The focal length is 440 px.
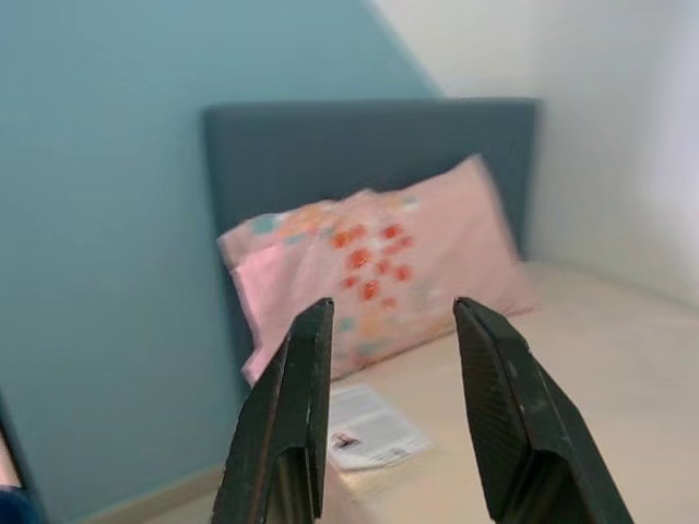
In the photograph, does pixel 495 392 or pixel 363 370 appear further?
pixel 363 370

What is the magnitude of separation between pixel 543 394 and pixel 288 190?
0.855 meters

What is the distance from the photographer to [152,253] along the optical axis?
2.924ft

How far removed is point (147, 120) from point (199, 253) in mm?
280

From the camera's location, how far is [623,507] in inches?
2.39

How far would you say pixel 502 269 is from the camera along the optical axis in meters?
0.964

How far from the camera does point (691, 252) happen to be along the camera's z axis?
0.927 metres

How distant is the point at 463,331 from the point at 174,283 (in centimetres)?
91.3

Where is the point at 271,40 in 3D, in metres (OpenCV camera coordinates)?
(-0.153, -0.426, 0.868)

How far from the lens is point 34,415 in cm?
88.0

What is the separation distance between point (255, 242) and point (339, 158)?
10.47 inches

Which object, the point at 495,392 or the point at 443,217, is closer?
the point at 495,392

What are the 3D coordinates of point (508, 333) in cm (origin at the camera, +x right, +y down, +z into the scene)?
(3.2, 1.6, 8.9)

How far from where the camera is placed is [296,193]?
0.911 meters

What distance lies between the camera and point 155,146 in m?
0.846

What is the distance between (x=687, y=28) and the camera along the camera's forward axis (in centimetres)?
84.9

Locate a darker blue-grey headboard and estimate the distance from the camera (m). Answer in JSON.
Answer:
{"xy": [360, 153], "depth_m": 0.953}
